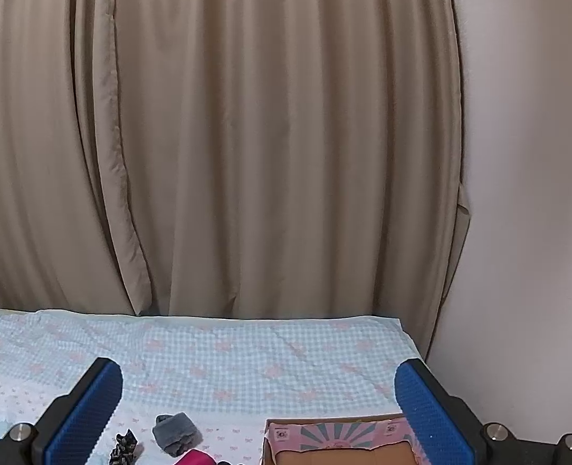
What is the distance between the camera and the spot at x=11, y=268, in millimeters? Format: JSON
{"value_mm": 976}
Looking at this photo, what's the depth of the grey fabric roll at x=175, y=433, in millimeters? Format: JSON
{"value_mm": 521}
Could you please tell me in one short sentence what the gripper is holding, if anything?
The gripper is not holding anything.
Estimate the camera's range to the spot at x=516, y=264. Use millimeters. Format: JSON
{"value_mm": 642}
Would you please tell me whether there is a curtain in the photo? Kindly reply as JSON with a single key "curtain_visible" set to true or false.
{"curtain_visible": true}
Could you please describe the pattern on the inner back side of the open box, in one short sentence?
It has a pattern of rays fanning out on a pink background.
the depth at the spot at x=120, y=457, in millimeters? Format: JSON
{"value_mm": 457}
